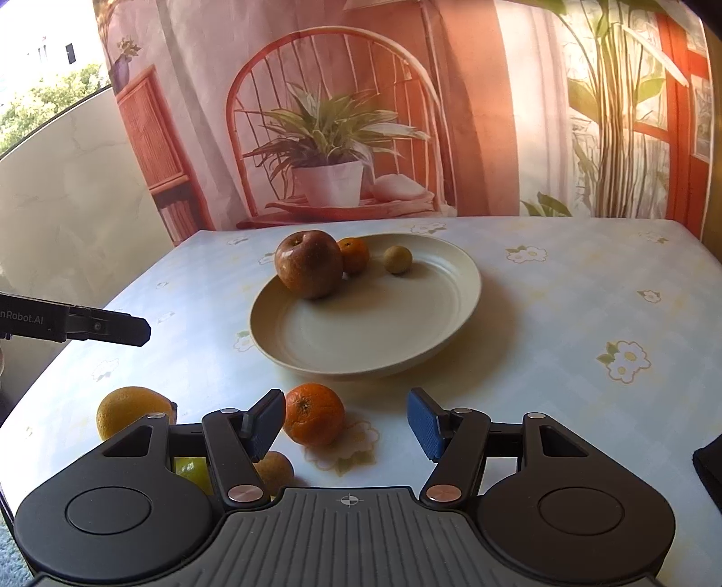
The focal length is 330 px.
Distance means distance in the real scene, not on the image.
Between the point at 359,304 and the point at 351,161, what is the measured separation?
34.3 cm

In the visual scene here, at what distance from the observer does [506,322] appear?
0.794ft

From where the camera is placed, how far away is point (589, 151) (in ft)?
1.22

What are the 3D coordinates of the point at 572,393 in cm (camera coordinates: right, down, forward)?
(14.2, 4.9, 17.4)

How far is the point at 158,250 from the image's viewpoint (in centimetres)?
98.0

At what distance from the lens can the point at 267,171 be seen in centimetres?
60.7

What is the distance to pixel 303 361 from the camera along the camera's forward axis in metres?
0.26

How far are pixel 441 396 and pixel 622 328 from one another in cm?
16.0

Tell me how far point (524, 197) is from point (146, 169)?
0.84 m

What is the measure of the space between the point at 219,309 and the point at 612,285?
405mm

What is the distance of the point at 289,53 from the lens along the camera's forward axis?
427 mm

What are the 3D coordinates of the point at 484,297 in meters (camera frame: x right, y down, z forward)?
(0.118, -0.015, 0.273)

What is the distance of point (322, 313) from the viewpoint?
0.986ft

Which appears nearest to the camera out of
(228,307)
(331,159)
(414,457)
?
(414,457)

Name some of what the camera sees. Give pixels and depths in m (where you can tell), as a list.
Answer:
- green fruit [191,469]
- brown-red apple [309,264]: 0.285 m
- cream plate [316,343]: 0.270 m
- plant [333,148]: 0.527 m
- brown fruit [275,469]: 0.166 m
- small brownish round fruit [398,259]: 0.311 m

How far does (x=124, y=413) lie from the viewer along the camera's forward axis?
0.18 metres

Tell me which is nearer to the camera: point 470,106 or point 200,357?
point 200,357

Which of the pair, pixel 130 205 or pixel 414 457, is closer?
pixel 414 457
